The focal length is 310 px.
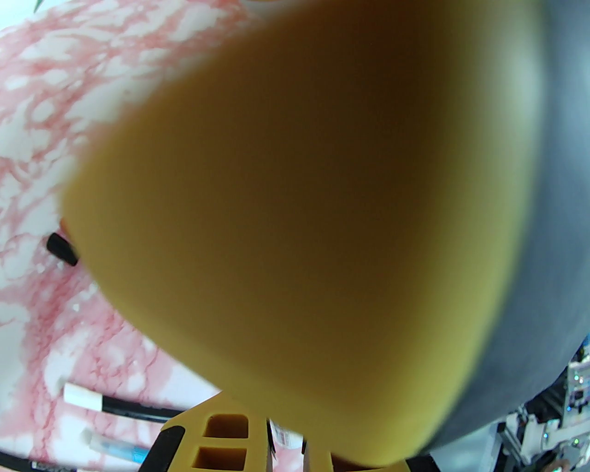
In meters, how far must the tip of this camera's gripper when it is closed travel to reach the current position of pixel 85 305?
0.19

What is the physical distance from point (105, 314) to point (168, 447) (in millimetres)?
193

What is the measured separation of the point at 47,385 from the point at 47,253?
0.351 ft

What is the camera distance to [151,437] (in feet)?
0.62

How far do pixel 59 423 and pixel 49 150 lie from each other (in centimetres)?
24.1

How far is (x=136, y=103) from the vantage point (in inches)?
11.46

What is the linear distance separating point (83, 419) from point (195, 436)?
0.19 meters

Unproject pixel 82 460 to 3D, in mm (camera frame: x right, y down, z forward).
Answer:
(-159, 173, 146)

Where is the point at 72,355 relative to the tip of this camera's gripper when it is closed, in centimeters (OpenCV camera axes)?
(-15.9, 4.4, 8.9)

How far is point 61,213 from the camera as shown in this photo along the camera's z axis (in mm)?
211

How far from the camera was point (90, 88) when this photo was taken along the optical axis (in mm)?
261

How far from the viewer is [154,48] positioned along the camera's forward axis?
13.03 inches

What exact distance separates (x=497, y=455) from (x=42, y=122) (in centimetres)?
106.7

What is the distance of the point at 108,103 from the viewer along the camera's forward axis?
0.27 meters

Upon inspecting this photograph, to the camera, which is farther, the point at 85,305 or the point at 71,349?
the point at 85,305

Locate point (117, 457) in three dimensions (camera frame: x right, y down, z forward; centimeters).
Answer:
(-13.0, 16.8, 16.1)

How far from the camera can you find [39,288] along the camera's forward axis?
18.1 cm

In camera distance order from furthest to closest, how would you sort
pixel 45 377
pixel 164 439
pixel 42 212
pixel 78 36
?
pixel 78 36 > pixel 42 212 > pixel 45 377 > pixel 164 439

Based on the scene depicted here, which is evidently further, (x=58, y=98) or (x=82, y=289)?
(x=58, y=98)

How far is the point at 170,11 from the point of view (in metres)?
0.38

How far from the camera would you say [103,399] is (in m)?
0.17

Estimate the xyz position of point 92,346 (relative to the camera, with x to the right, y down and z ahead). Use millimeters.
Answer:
(-150, 84, 193)

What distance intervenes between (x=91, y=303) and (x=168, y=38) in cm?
37.0

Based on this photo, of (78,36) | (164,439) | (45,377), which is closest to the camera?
(164,439)

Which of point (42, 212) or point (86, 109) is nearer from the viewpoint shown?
point (42, 212)

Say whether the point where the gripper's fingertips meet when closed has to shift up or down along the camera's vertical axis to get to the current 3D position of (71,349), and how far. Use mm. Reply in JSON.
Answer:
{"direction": "down", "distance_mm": 40}

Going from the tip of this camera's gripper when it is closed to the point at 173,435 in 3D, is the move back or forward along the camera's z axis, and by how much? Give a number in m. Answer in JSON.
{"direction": "back", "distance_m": 0.032}
